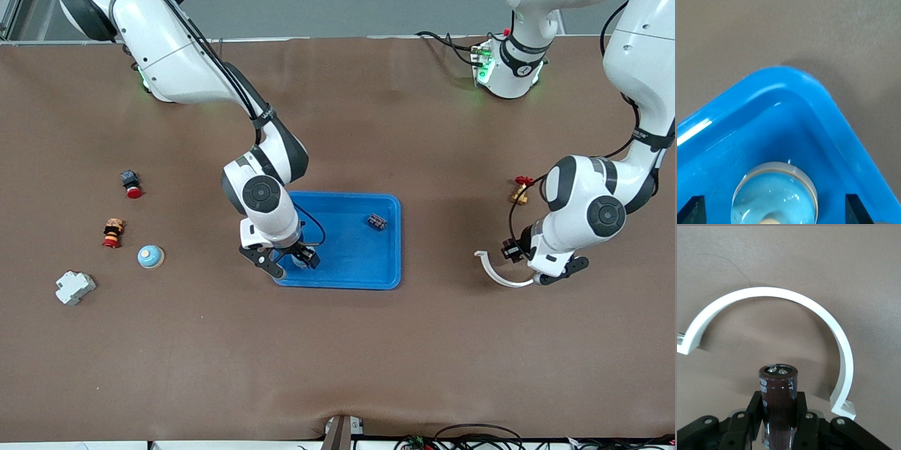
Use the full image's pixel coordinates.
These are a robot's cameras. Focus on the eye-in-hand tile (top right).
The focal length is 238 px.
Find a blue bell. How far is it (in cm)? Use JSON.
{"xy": [775, 212], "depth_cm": 15.2}
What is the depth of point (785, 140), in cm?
18.2
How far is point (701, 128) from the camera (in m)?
0.15
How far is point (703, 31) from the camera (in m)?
0.18
